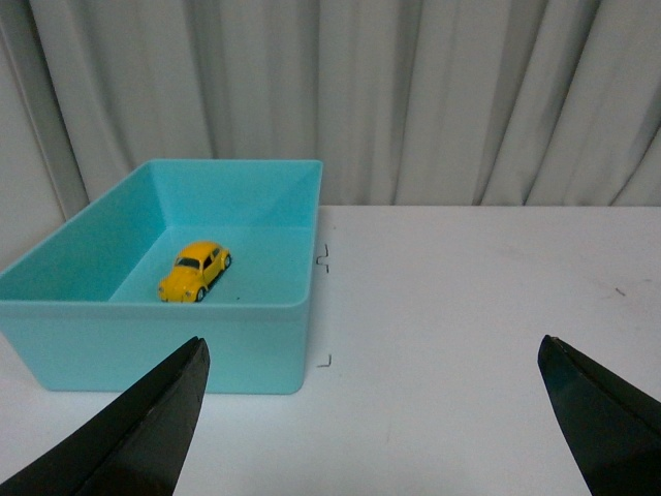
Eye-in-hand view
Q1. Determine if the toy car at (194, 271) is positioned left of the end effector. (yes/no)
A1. Yes.

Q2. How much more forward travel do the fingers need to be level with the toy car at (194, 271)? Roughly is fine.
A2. 11 inches along the approach axis.

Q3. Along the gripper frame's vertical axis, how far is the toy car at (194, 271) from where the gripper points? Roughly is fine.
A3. Go 6 inches down.

